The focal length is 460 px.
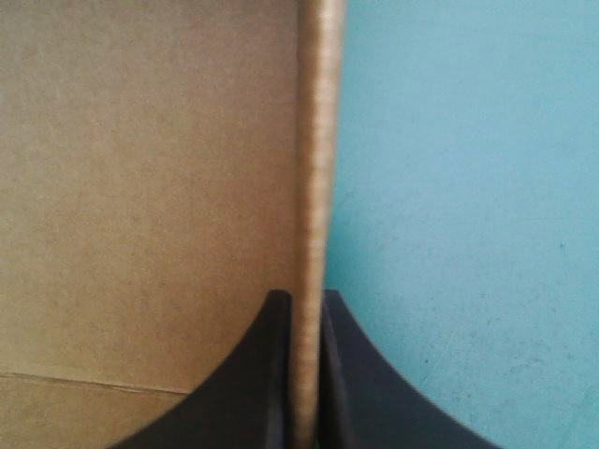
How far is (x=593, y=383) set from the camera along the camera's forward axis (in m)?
0.284

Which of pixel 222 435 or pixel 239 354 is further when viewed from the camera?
pixel 239 354

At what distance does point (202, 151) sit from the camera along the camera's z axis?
0.154m

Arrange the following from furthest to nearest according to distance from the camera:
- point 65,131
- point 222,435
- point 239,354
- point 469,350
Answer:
point 469,350 > point 65,131 > point 239,354 > point 222,435

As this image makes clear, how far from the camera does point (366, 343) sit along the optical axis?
0.092 m

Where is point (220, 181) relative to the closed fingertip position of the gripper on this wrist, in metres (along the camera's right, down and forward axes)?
(-0.028, -0.040, 0.033)

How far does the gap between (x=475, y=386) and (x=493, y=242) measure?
94 millimetres

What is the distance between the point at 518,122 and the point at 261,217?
26.0 centimetres

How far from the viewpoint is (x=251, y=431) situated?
2.44 inches

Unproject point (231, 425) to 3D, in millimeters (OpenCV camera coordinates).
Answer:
(-9, 30, 64)

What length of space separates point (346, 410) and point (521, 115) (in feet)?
1.076

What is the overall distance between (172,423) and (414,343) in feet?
0.864

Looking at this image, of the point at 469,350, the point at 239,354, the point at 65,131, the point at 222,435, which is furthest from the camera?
the point at 469,350

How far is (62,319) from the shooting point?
175mm

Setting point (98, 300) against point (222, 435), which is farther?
point (98, 300)

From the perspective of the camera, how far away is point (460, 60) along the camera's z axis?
36.2 centimetres

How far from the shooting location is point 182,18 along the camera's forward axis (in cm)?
14.6

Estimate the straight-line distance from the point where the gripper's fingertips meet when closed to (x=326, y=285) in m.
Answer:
0.203

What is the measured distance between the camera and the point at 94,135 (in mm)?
156

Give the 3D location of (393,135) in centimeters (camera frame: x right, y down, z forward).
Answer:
(7.2, -5.1, 35.0)

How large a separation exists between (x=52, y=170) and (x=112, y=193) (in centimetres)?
2.2

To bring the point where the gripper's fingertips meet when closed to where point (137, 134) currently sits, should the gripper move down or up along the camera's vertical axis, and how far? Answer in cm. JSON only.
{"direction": "up", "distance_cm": 5.5}

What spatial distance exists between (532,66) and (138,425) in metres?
0.350

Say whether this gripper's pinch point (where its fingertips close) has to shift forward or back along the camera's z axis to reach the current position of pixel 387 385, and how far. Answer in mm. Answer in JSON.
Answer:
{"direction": "back", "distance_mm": 45}

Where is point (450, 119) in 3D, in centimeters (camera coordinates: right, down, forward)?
(11.4, -6.3, 34.8)

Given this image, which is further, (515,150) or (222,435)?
(515,150)

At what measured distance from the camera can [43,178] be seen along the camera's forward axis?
0.163m
